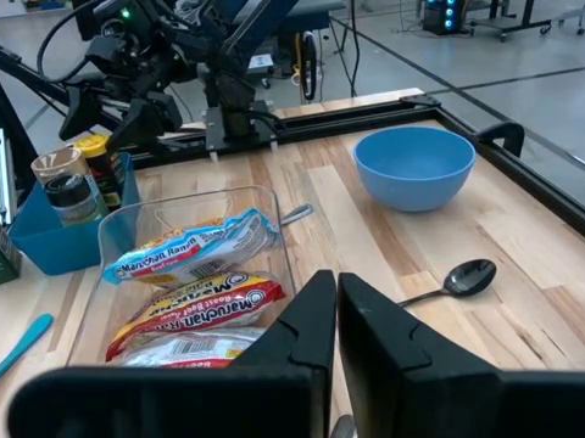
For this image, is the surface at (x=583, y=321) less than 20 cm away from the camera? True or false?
False
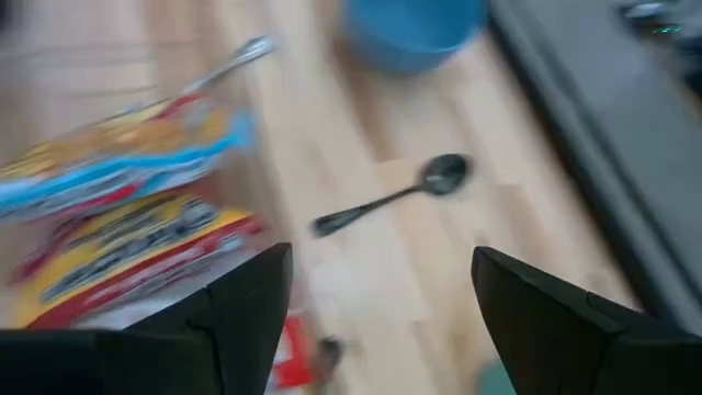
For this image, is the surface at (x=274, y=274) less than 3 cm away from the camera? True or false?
False
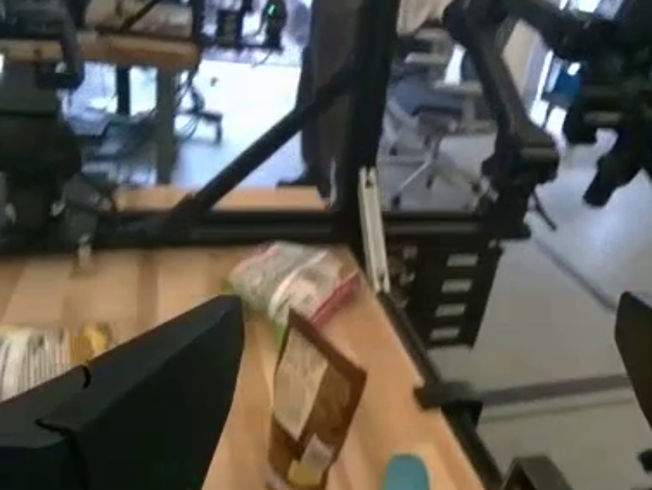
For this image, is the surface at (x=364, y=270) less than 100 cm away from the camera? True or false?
True
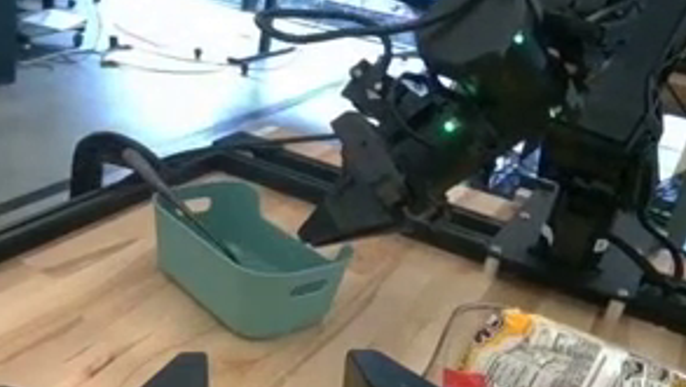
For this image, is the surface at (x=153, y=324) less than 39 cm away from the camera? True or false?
False
